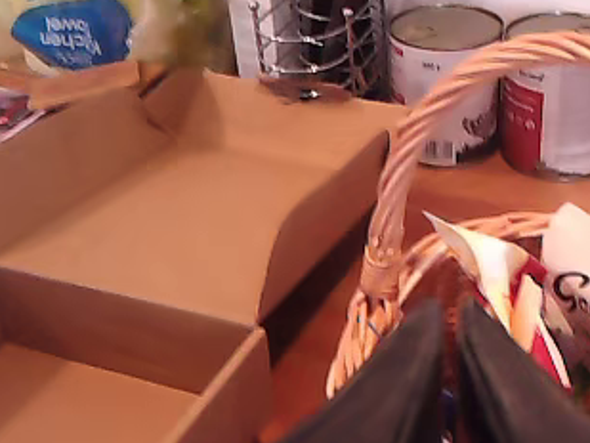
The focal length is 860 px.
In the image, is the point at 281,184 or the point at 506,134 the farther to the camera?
the point at 506,134

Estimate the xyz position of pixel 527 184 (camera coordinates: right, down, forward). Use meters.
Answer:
(0.201, -0.031, 0.734)

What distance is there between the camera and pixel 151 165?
70.1 centimetres

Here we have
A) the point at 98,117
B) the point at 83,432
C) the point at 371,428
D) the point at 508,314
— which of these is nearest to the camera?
the point at 371,428

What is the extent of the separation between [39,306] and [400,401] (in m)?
0.520

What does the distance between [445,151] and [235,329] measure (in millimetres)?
323

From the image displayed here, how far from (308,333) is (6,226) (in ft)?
0.680

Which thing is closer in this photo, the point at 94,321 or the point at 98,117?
the point at 94,321

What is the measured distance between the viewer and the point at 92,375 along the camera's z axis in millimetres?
582

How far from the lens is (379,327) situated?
0.415 metres

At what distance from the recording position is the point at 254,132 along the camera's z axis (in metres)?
0.725

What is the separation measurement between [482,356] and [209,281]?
449mm

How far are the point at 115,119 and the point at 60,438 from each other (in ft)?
0.836

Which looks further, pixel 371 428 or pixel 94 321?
pixel 94 321

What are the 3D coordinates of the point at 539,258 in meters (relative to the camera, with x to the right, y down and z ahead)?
(0.135, 0.022, 0.470)

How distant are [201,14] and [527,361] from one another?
83.0cm

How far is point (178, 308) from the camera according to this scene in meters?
0.530

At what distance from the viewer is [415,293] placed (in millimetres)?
451

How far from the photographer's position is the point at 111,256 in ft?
1.922

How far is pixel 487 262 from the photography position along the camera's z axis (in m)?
0.403

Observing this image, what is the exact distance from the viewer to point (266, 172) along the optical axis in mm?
677

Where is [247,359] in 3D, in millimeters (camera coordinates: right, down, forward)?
(-25, 75, 492)

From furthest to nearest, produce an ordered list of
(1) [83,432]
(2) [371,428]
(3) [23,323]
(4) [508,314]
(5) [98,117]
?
(5) [98,117]
(3) [23,323]
(1) [83,432]
(4) [508,314]
(2) [371,428]
